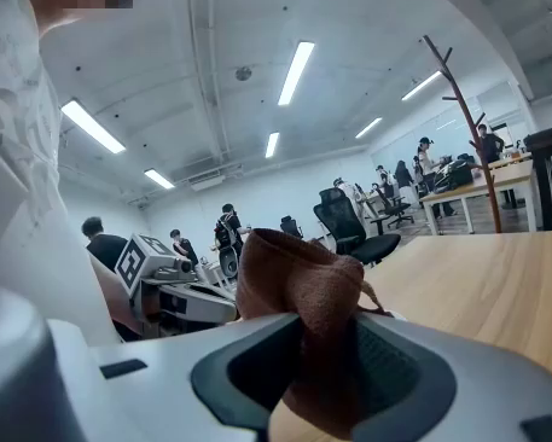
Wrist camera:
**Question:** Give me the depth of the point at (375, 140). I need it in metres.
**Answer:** approx. 5.260 metres

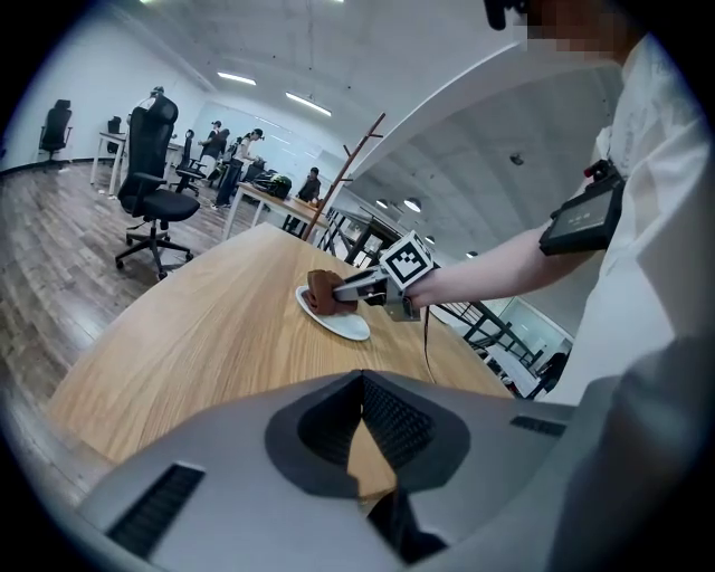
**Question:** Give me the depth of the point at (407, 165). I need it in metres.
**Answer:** approx. 4.167 metres

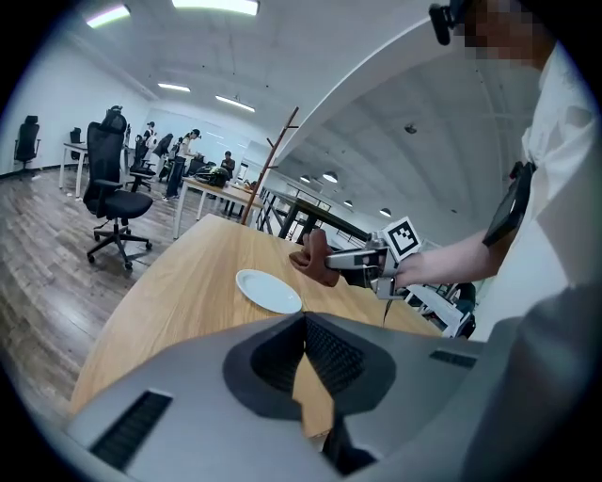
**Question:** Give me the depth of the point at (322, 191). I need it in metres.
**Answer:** approx. 5.954 metres

